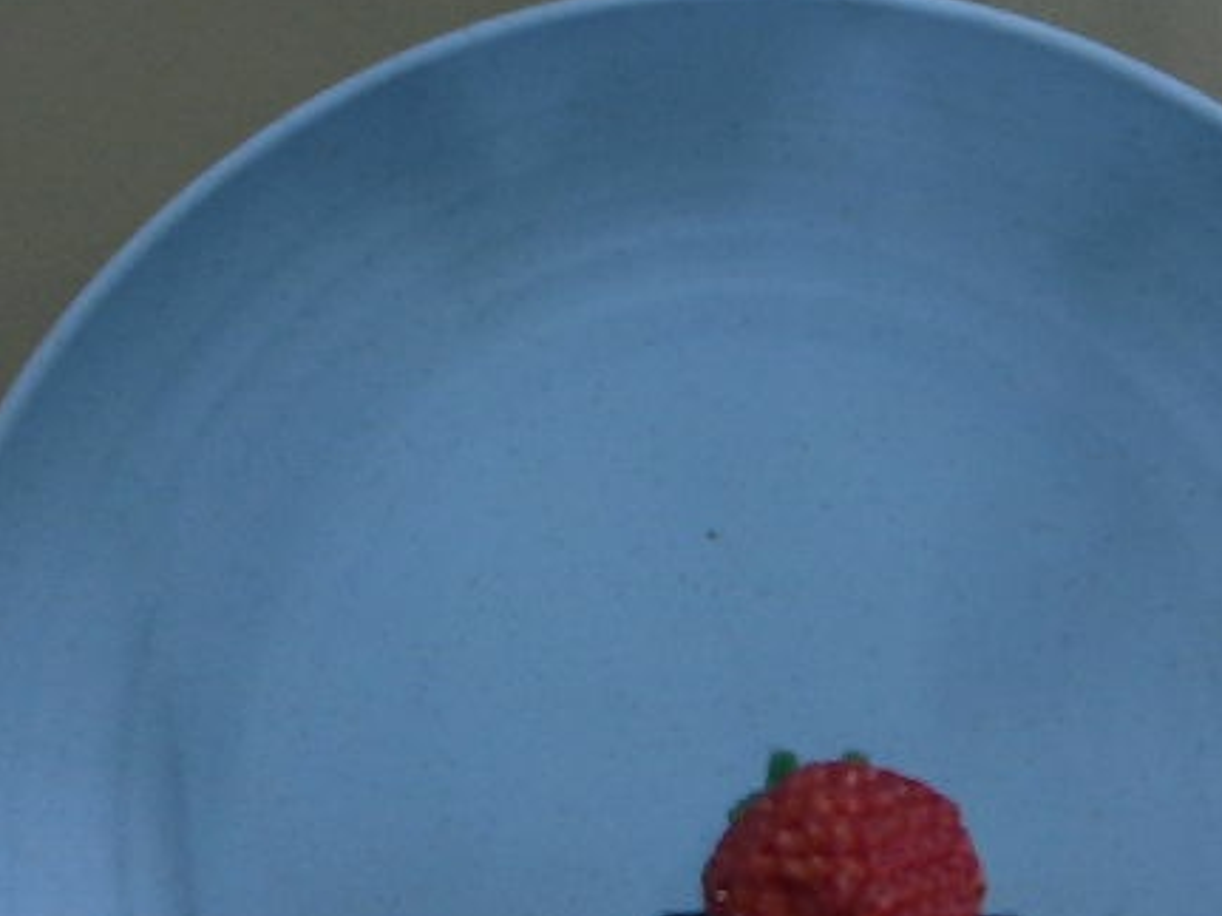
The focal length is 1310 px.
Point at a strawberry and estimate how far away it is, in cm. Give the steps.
Pixel: (846, 860)
Edge pixels: (713, 856), (976, 856)
Apparent size = 976 - 713 = 263 px
True size ≈ 2.6 cm
Depth = focal length · true size / apparent size = 1310 · 2.6 / 263 = 13.0 cm
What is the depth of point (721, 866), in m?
0.13
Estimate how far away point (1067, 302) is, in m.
0.19
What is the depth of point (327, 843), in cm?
18.7
